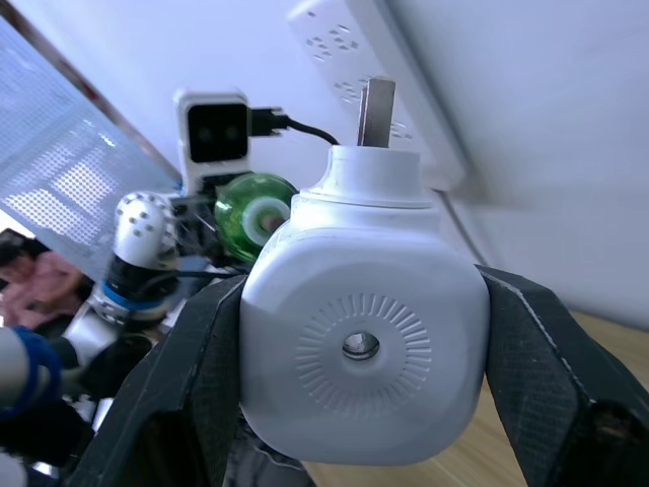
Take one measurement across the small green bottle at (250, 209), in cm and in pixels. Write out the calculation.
True size: about 5.2 cm
Opposite edges: (223, 244), (277, 176)
Size in pixels = sqrt((277 - 223)^2 + (244 - 176)^2) = 87 px
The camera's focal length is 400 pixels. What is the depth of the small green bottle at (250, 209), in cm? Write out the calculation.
Distance = focal length * true size / size in pixels = 400 * 5.2 / 87 = 23.9 cm
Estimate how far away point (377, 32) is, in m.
0.299
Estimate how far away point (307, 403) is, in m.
0.089
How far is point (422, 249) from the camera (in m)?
0.083
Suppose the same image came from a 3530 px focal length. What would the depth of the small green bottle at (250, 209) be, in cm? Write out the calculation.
Distance = focal length * true size / size in pixels = 3530 * 5.2 / 87 = 211.0 cm
